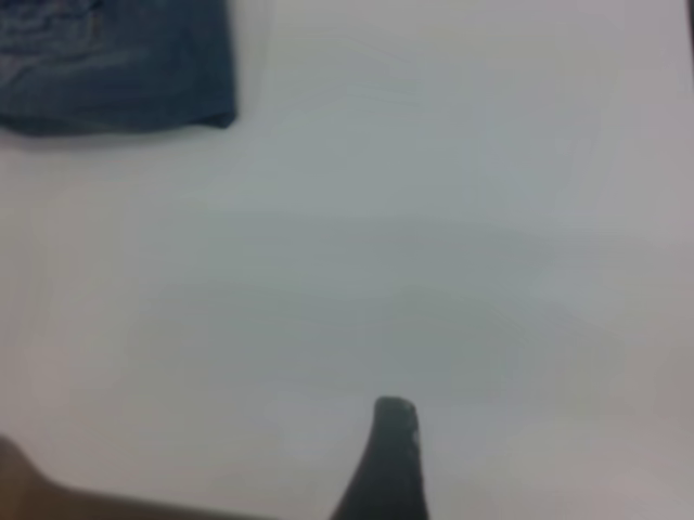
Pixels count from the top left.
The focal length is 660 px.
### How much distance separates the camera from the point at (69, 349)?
423 millimeters

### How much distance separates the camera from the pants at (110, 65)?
481 millimeters

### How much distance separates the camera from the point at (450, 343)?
413 millimeters

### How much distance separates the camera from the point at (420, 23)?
543 millimeters

